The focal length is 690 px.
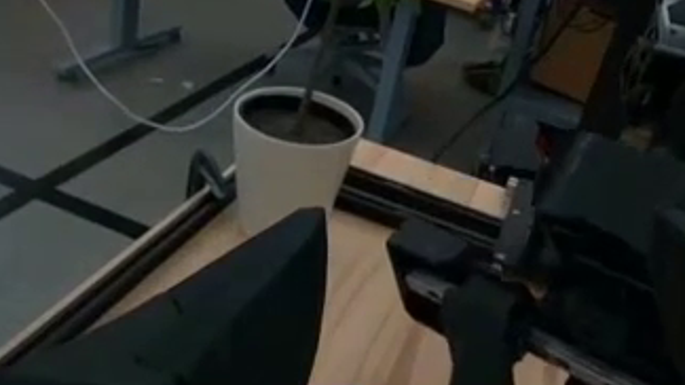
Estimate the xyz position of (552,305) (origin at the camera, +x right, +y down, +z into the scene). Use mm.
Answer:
(80, 43, 257)

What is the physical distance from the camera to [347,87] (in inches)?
124.31

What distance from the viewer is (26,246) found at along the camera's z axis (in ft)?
6.611

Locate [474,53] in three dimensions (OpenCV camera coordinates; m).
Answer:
(0.780, -0.817, 3.924)

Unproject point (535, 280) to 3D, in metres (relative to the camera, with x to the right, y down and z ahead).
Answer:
(0.076, 0.034, 0.263)

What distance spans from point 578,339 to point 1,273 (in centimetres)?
192.1

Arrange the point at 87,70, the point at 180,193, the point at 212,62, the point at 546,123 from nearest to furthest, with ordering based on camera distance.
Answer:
1. the point at 180,193
2. the point at 546,123
3. the point at 87,70
4. the point at 212,62

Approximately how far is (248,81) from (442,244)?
9.788ft

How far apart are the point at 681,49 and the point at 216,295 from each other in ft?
1.022

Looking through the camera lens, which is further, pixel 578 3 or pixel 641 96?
pixel 578 3

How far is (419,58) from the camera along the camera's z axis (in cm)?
283.3

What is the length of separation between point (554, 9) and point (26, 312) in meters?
2.026

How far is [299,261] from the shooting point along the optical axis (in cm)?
9.0

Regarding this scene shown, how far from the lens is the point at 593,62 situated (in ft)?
8.432

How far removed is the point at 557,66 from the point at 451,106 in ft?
2.320

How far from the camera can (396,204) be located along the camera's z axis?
85.5 centimetres

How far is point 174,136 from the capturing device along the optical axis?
266.3 centimetres

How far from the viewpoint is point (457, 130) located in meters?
3.048

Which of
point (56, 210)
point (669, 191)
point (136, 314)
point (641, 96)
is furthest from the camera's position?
point (56, 210)

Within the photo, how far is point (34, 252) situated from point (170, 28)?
5.729 feet

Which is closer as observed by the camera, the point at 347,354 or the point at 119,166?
the point at 347,354

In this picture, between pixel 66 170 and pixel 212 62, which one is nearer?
pixel 66 170

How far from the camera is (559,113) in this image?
2662 mm
